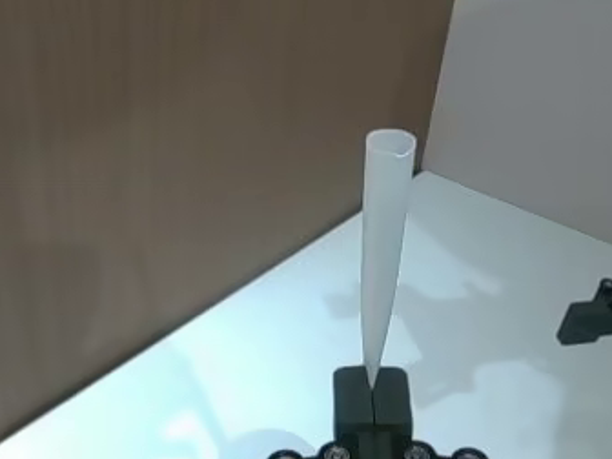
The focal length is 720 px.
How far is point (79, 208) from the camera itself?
452 mm

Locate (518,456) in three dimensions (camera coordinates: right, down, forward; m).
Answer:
(0.150, 0.161, 0.499)

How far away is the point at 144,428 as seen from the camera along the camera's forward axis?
0.496m

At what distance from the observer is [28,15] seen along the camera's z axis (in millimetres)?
369

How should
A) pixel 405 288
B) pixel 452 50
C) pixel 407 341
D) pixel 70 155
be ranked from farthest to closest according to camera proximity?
pixel 452 50
pixel 405 288
pixel 407 341
pixel 70 155

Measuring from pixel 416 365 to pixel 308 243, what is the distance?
7.51 inches

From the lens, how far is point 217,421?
0.507 metres

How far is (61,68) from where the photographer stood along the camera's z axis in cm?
39.9

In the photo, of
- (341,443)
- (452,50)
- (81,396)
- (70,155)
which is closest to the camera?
(341,443)

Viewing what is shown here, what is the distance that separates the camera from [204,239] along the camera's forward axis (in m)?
0.572

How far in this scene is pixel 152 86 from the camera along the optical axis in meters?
0.459

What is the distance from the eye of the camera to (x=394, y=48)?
69.4 cm

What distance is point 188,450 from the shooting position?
1.585 feet

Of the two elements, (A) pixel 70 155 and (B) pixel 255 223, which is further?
(B) pixel 255 223

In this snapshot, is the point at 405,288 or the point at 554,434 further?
the point at 405,288

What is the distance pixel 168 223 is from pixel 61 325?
104mm

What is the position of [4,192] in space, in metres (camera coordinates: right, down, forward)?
(-0.165, -0.021, 0.402)

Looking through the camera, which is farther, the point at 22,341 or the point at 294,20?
the point at 294,20

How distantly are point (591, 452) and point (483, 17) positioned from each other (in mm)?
445

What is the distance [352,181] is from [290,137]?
0.148m

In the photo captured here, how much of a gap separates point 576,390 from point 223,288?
304 mm

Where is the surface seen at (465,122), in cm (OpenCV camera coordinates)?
(17.9, -12.0, 79.8)

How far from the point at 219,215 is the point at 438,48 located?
1.142 feet
